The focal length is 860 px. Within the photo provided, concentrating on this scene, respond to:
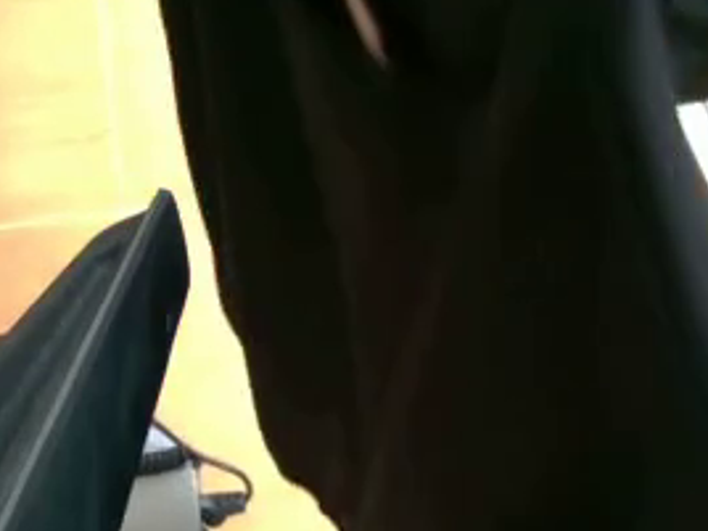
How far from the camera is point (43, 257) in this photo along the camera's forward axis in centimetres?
130.1

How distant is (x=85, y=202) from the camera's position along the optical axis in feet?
4.44

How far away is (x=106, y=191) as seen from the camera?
136.5 cm

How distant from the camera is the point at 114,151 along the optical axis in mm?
1400

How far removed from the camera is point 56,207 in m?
1.34

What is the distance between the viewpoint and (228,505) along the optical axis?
3.181 ft

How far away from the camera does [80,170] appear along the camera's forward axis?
137.9cm

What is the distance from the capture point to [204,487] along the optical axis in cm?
103.6

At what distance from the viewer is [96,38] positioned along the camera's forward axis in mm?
1510
